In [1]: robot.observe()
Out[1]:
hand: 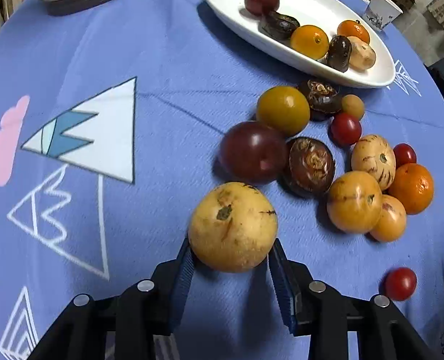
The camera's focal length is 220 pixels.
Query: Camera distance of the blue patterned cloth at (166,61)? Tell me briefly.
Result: 16.9 cm from the camera.
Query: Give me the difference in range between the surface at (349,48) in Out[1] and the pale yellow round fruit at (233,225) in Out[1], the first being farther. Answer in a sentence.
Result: It's 6.4 cm deeper.
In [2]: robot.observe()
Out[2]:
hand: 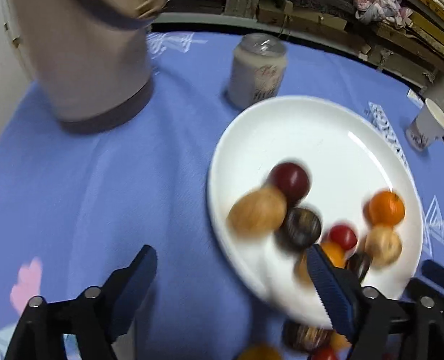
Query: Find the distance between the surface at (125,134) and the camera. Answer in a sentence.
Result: The surface at (125,134) sits about 24.6 cm away.
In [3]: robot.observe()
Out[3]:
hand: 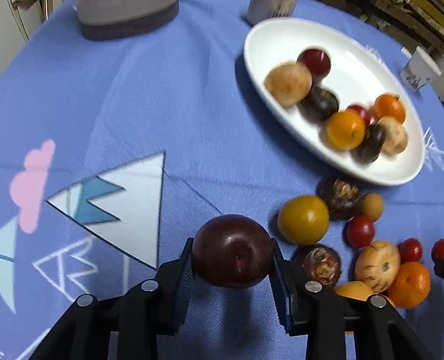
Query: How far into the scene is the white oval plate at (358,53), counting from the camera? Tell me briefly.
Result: Depth: 25.6 cm.
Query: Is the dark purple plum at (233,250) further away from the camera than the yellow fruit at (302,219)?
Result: Nope
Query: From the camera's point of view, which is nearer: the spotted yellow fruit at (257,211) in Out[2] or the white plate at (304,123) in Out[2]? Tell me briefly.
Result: The spotted yellow fruit, by the look of it.
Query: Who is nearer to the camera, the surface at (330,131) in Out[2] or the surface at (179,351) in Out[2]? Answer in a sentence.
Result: Pretty sure it's the surface at (179,351) in Out[2].
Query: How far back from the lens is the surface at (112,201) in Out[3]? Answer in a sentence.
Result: It's roughly 15.5 cm from the lens.
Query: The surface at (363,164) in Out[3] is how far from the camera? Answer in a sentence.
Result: The camera is 19.1 cm from the surface at (363,164) in Out[3].
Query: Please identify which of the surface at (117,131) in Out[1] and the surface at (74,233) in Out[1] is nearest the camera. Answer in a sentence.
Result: The surface at (74,233) in Out[1] is nearer the lens.
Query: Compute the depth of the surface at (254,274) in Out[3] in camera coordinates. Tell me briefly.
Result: Depth: 9.2 cm.
